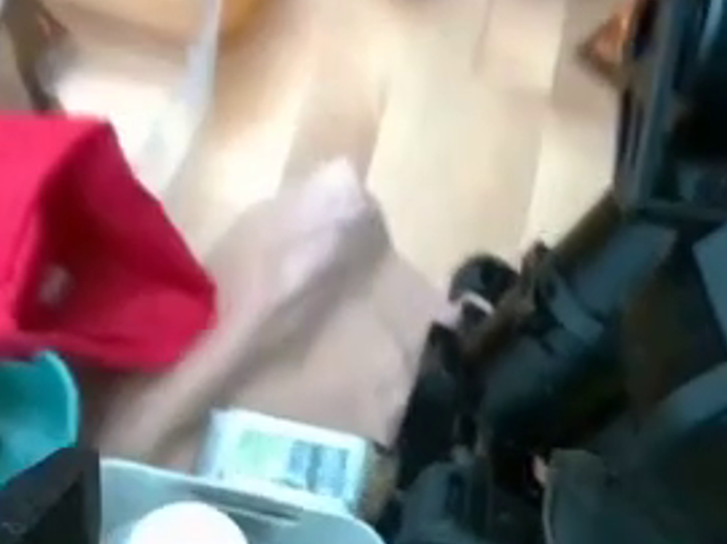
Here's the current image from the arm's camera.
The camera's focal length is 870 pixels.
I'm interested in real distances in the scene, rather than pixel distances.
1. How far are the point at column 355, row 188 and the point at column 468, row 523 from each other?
Roughly 8.8 in in a straight line.
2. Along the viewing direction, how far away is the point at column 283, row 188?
Depth: 19.8 in.
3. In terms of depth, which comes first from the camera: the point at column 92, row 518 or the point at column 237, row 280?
Going with the point at column 92, row 518.
